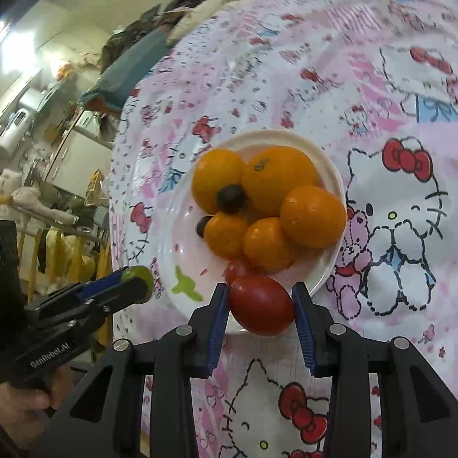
**Question:** More than 0.02 metres wide: is that true of the red tomato at (260, 304)? (Y/N)
**Answer:** Y

**Question:** The red tomato at (260, 304) — depth, in m? Roughly is fine.
**Answer:** I'd say 0.10 metres.

**Question:** I'd like the distance from the camera to the patterned cloth. Answer in m. Roughly is fine.
**Answer:** Depth: 0.11 metres.

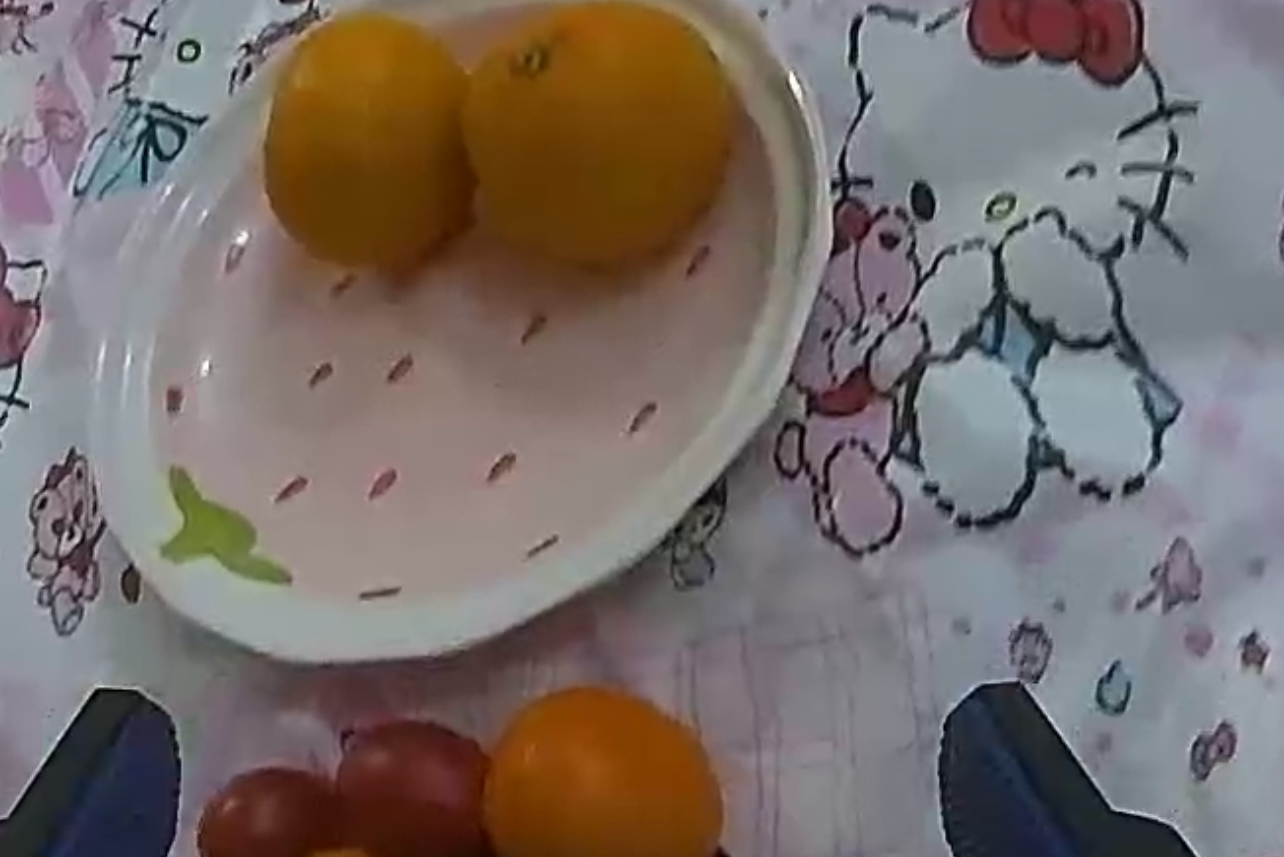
**Question:** More than 0.03 metres wide: is that true of the large orange at (601, 121)? (Y/N)
**Answer:** Y

**Question:** The plate — depth, in m? Roughly is fine.
**Answer:** I'd say 0.30 metres.

**Question:** I'd like the distance from the camera to the large orange at (601, 121). Answer in m. Roughly is fine.
**Answer:** Depth: 0.25 metres.

